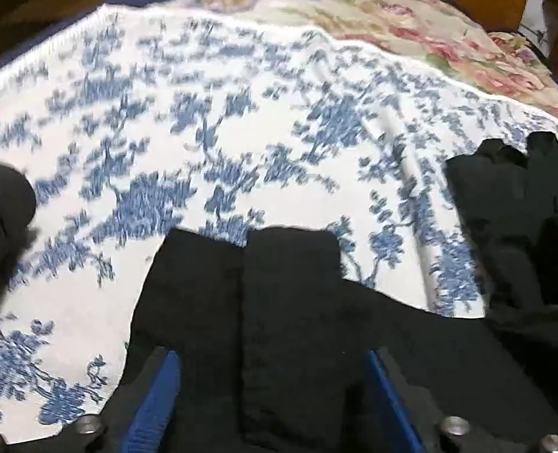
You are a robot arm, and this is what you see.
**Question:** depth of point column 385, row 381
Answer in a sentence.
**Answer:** The scene depth at point column 385, row 381 is 0.094 m.

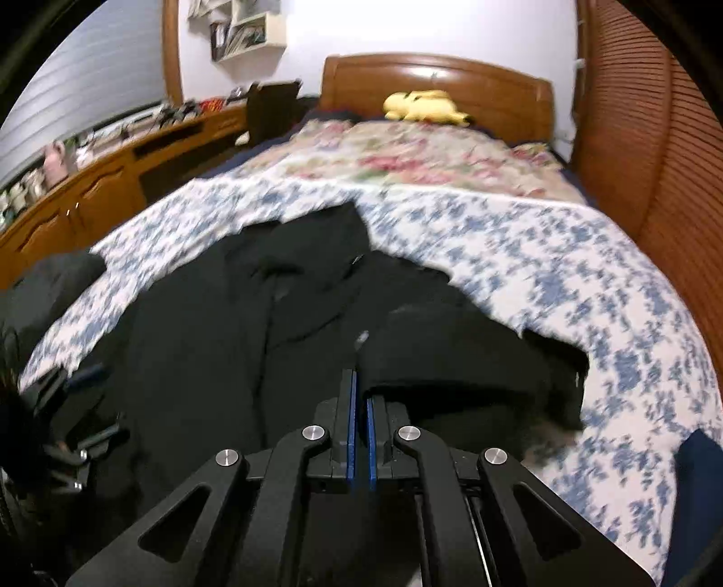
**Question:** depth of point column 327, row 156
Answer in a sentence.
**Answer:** The scene depth at point column 327, row 156 is 0.878 m.

